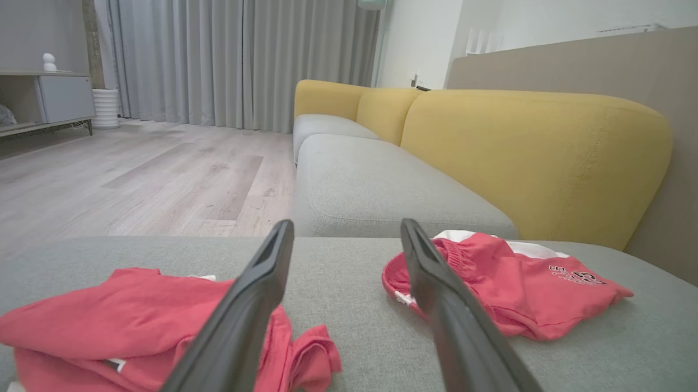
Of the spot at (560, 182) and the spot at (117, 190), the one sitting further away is the spot at (117, 190).
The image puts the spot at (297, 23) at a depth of 10 feet.
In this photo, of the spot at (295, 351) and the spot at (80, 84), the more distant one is the spot at (80, 84).
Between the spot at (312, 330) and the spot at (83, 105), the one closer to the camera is the spot at (312, 330).
